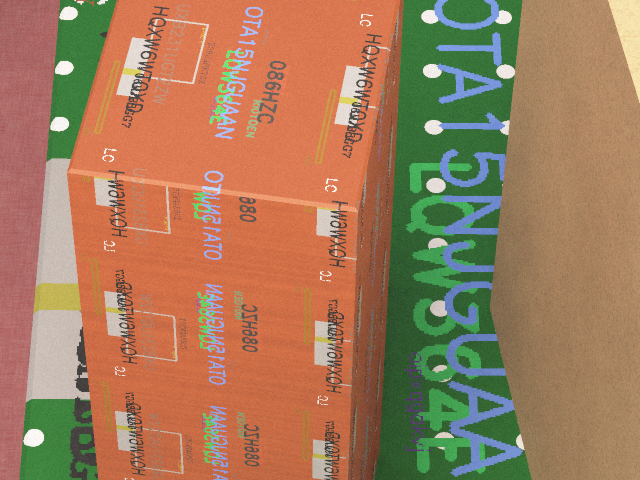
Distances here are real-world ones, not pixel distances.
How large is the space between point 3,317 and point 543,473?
113.6cm

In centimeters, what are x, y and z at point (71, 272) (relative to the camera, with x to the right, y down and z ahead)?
(-8.0, 1.0, 83.9)

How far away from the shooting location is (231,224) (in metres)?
0.598

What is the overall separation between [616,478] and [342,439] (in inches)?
2.83

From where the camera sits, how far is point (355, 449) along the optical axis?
0.688 m

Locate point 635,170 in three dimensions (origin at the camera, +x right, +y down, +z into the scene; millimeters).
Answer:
(74, -16, 607)

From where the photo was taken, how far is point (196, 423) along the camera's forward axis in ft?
2.184

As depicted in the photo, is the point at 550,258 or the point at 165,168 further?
the point at 550,258

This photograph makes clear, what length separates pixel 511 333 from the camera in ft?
2.619

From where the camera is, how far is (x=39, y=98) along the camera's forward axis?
1.996m

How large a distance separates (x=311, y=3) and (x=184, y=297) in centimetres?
7.7

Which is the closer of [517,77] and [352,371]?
[352,371]

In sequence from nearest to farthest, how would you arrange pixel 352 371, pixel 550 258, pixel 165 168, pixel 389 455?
pixel 165 168 < pixel 352 371 < pixel 550 258 < pixel 389 455

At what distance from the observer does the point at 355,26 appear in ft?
2.035

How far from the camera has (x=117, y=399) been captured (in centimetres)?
66.3

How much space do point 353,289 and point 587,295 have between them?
93mm

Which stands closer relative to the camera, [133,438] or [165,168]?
[165,168]

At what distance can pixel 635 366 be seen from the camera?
632 mm

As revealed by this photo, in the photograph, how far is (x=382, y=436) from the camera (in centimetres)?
80.2

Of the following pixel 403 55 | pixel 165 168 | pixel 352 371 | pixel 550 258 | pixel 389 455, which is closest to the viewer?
pixel 165 168

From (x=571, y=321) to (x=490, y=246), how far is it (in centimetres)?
14.6

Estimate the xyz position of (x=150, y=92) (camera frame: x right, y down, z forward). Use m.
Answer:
(-0.040, -0.034, 0.607)

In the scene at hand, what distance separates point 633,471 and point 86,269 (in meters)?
0.145
